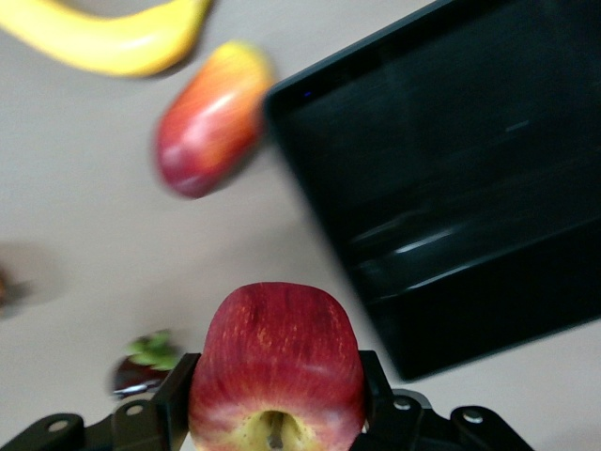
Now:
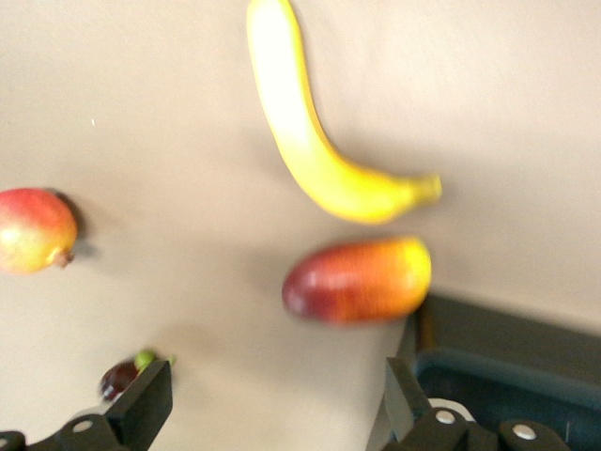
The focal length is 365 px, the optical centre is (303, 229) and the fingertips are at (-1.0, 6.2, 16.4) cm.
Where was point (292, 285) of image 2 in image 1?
[165, 168]
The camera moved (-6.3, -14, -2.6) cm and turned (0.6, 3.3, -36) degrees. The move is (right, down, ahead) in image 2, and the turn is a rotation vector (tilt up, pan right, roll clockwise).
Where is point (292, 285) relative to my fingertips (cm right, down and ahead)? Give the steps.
In image 1: (165, 168)
Lens distortion: small
With the camera's turn undone = (165, 168) rotated by (-0.6, -3.3, 36) degrees = (205, 94)
Disparity in y = 94 - 285 = -191 px
Pixels from centre = 94 - 229 = -135 px
Depth = (focal length × move down - pixels from centre × move ahead) / disparity = (365 × (-14) - (-135) × (-2.6)) / (-191) = (-5110 - 351) / (-191) = -5461 / (-191) = 28.6 cm
Right of the camera = (x - centre x) × depth / focal length = (292 - 303) × 28.6 / 365 = -0.9 cm
Down from the camera = (y - centre y) × depth / focal length = (285 - 229) × 28.6 / 365 = 4.4 cm
From the fingertips = (right, down, depth) - fingertips = (-0.9, 4.4, 28.6) - (-1.0, 6.2, 16.4) = (0.1, -1.8, 12.2) cm
If I closed now, would that point be between the fingertips? no
